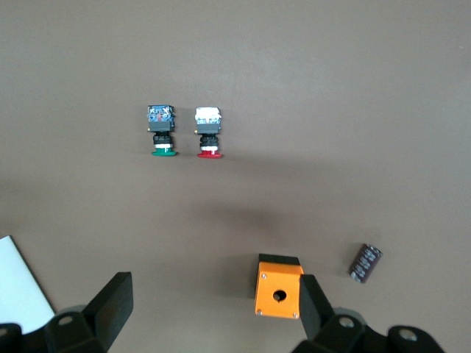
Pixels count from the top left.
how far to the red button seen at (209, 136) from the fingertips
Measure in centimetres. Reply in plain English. My estimate: 30.9 centimetres.
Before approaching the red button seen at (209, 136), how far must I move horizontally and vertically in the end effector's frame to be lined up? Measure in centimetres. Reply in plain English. It's 3.0 centimetres left and 9.1 centimetres up.
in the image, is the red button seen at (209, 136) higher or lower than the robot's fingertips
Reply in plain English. In the image, the red button seen at (209, 136) appears higher than the robot's fingertips.
